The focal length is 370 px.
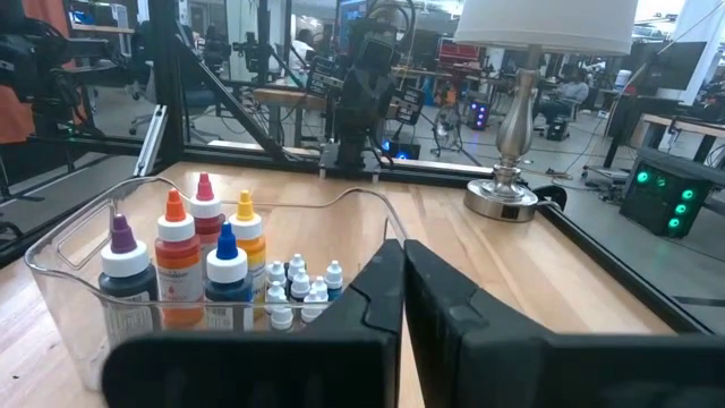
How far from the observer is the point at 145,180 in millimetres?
622

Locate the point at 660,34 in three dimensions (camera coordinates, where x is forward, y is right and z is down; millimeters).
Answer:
(3400, 2768, -1588)

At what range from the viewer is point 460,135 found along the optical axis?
3.633 metres

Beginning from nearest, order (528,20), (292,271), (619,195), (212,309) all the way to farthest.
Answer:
(212,309) < (292,271) < (528,20) < (619,195)

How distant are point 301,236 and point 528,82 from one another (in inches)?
17.12

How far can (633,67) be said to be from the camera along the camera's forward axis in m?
3.615

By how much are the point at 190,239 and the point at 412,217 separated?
0.377 metres

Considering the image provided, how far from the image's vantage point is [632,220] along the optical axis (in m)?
3.298

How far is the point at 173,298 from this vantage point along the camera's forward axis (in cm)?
29.0

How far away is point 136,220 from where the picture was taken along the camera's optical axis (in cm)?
49.4

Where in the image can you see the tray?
(68, 266)

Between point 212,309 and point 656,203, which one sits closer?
point 212,309

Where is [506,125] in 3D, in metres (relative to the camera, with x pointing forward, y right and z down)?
(0.632, 0.246, -0.137)

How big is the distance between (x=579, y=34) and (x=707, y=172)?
3.468 meters

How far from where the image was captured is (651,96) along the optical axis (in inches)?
135.17

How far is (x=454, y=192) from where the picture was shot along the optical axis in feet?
2.437

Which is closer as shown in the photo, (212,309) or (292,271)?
(212,309)

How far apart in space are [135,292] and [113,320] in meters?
0.019
